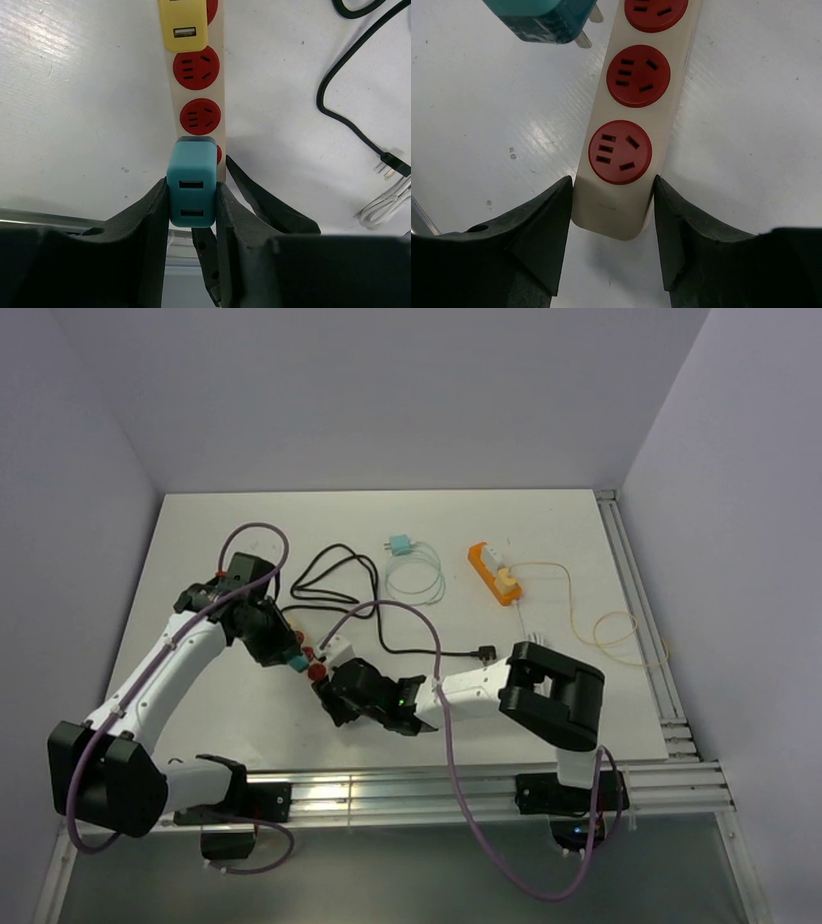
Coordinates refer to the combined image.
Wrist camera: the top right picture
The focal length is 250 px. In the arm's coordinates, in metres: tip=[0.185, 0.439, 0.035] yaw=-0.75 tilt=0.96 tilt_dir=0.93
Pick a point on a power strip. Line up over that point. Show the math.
Power strip: at (632, 115)
Where the gripper would land: (612, 184)
Offset right in the picture: about 0.013 m
Offset up in the picture: about 0.039 m
Picture right, in the arm's axes = (cos(yaw), sin(yaw)) = (cos(-0.75), sin(-0.75)) = (0.732, -0.682)
Picture up, in the arm's axes = (-sin(yaw), cos(yaw)) = (0.682, 0.732)
Move = offset right * picture right + offset up * picture up = 0.013 * (0.732, -0.682) + 0.039 * (0.682, 0.732) = (0.036, 0.020) m
Goal = tip + move = (0.185, 0.439) + (0.036, 0.020) = (0.221, 0.459) m
Distance to move = sqrt(0.036^2 + 0.020^2) = 0.041 m
Lined up already (within 0.02 m)? 0.041 >= 0.02, so no
